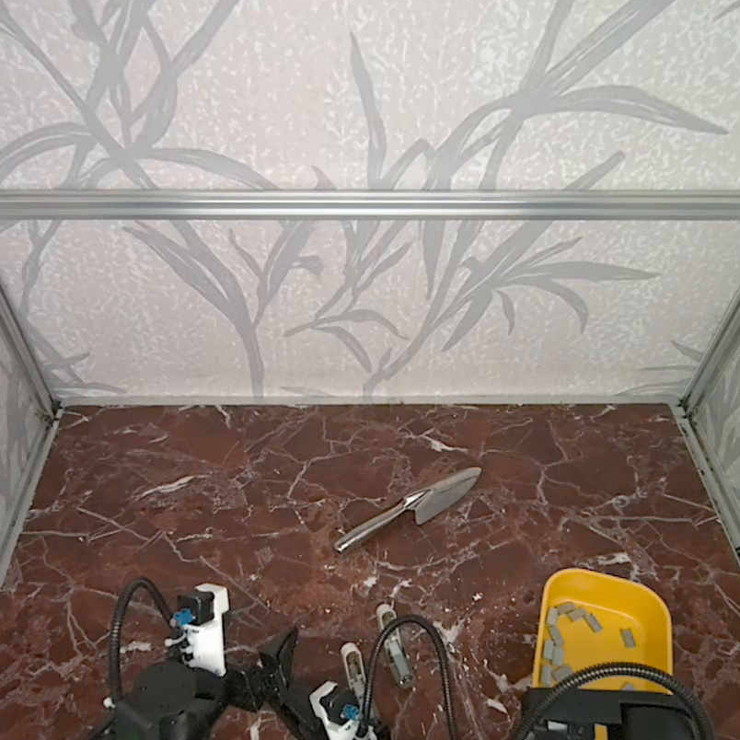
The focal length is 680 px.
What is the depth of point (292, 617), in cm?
97.1
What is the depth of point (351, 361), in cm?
122.1
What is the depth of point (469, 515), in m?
1.085
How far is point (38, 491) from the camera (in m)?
1.114
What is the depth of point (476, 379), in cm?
125.4
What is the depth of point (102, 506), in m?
1.098
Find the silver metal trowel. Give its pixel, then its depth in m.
(427, 502), 1.081 m
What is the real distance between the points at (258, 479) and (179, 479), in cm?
13.2
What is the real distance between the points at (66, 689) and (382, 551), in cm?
48.0
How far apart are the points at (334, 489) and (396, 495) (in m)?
0.102
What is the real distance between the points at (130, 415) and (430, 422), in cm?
54.2
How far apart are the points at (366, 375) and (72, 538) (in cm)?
57.4
